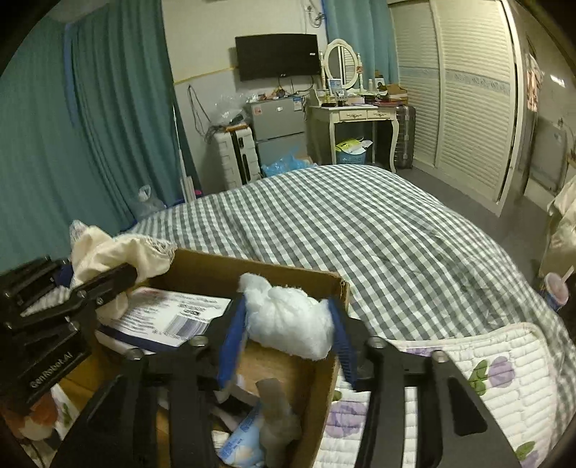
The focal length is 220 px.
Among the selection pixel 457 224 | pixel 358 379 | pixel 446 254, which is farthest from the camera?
pixel 457 224

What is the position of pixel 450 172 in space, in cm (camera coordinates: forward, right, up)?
(167.0, 160.3, 67.4)

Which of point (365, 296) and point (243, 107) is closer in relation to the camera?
point (365, 296)

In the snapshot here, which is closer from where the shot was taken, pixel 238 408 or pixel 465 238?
pixel 238 408

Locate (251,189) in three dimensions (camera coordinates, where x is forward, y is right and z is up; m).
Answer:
(0.479, -0.080, 0.116)

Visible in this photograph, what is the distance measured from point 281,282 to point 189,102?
191.9 cm

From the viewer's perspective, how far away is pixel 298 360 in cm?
21.2

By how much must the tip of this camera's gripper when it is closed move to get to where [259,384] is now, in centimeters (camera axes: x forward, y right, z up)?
(2.7, -2.5, -8.2)

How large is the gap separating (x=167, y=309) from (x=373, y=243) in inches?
10.86

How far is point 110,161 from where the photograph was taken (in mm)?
1422

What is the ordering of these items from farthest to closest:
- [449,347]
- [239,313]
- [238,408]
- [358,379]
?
[449,347]
[238,408]
[239,313]
[358,379]

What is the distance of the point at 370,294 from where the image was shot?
10.36 inches

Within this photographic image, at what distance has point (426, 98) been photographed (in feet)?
5.11

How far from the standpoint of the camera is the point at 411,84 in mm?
1632

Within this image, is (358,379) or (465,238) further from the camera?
(465,238)

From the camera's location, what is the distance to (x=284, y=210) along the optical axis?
403 millimetres

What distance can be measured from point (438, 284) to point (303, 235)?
0.703 ft

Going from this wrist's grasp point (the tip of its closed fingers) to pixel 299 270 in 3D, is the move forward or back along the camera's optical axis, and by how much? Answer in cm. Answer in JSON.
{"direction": "forward", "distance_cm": 4.3}

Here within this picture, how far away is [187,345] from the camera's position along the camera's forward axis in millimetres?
71

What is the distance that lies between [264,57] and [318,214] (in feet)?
5.89

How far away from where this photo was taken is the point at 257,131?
145.1 centimetres

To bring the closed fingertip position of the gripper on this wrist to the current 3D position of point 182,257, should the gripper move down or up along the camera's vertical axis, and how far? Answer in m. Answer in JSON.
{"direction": "up", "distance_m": 0.021}

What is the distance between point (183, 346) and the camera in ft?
0.23

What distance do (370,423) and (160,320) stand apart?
0.14 metres

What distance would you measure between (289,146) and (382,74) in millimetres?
1433

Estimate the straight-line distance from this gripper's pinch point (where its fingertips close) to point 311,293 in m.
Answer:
0.05

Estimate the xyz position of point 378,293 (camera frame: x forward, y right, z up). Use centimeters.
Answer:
(26.2, 11.6, -6.6)
